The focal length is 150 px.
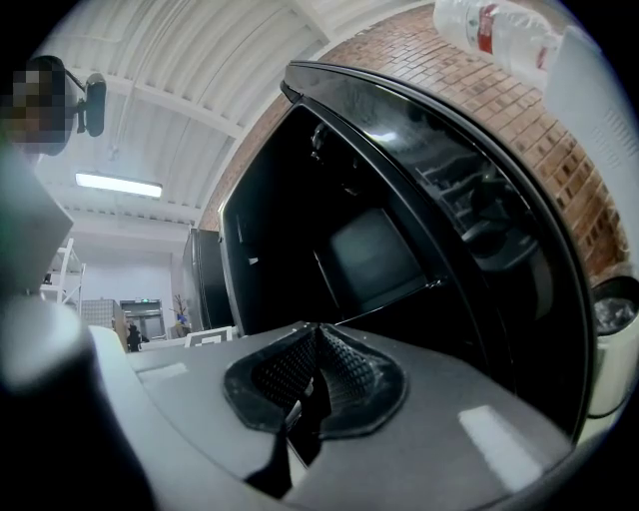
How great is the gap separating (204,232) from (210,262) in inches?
6.61

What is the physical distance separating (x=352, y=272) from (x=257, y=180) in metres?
0.370

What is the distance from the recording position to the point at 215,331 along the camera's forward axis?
13.00 inches

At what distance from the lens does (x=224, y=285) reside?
57.0 centimetres

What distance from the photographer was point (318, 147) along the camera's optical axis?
231 millimetres

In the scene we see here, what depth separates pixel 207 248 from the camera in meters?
0.591

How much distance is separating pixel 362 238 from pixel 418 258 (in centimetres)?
17.1

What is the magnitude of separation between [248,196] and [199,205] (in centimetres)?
267.1

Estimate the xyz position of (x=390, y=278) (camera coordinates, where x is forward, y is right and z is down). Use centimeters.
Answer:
(39.4, 19.7, 7.5)

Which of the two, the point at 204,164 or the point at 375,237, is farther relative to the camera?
the point at 204,164

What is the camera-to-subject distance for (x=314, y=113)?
0.598 feet

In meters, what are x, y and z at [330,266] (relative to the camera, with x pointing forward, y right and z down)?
(0.507, 0.036, 0.051)

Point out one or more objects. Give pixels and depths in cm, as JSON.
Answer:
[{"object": "dark panel", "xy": [374, 260], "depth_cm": 42.5}]

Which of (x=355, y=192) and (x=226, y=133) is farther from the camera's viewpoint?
(x=226, y=133)

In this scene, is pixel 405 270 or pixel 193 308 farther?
pixel 193 308

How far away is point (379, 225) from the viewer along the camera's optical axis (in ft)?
1.371

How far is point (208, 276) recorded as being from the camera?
53.5cm

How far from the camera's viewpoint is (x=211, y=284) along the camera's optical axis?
529 mm
